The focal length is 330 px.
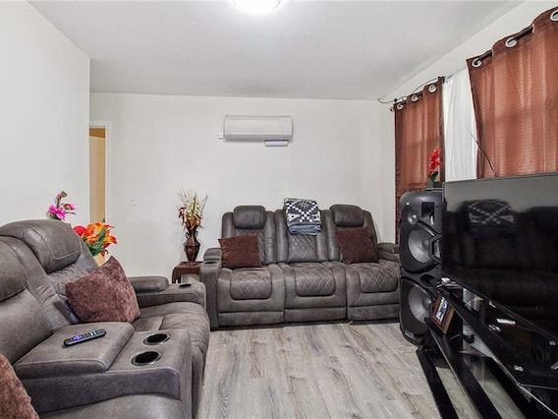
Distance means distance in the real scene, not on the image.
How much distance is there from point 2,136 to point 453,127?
324 centimetres

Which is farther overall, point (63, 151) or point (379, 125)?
point (379, 125)

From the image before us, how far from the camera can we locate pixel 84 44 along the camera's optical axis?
2732 mm

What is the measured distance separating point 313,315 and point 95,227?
2.07 meters

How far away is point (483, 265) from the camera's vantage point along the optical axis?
1.71 metres

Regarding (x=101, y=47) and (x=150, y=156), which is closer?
(x=101, y=47)

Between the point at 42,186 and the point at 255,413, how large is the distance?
6.75 feet

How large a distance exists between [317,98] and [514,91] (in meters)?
2.53

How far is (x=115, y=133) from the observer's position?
13.2ft

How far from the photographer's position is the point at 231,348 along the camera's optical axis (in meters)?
2.72

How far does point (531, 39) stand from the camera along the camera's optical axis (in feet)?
6.30

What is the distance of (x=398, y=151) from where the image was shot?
3795mm

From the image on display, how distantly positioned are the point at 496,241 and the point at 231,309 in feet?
7.54

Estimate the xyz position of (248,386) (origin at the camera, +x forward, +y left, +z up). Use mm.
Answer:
(2152, 203, -1161)

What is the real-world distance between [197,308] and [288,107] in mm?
2911

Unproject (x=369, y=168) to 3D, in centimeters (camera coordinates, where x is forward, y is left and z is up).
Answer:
(443, -124, 56)

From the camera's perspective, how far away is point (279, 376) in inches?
89.2

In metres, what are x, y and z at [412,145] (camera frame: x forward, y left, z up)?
(3.47, -1.43, 0.69)

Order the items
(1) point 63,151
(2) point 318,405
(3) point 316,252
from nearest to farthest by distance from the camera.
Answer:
(2) point 318,405 → (1) point 63,151 → (3) point 316,252

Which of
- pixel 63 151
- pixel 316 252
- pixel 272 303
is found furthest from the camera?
pixel 316 252

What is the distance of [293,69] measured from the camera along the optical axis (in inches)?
128

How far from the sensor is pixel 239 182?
13.9ft

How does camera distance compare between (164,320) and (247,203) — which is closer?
(164,320)
